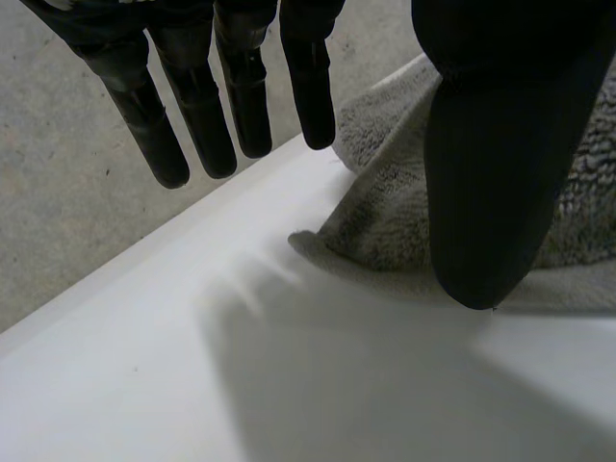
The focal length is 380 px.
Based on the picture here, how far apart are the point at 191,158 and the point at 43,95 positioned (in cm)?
18.8

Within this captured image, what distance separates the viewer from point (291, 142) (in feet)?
1.936

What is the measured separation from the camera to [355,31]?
62.6 centimetres

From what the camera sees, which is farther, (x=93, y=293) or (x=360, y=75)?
(x=360, y=75)

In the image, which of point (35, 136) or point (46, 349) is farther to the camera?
point (35, 136)

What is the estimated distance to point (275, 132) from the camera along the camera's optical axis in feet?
1.959

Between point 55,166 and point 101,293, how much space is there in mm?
189

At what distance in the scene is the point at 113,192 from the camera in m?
0.512

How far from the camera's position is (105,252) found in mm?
520

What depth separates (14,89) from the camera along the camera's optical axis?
45.1 cm

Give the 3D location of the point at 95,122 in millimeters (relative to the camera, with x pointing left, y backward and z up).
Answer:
(279, -491, 146)

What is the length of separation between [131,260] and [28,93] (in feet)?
0.778

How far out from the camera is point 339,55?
2.035 ft

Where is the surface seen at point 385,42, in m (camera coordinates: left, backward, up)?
(-0.133, -0.653, 0.333)

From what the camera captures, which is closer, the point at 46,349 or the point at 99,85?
the point at 46,349

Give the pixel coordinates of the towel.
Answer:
[385, 193]

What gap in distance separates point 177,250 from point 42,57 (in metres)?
0.293

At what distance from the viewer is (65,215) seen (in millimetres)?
493
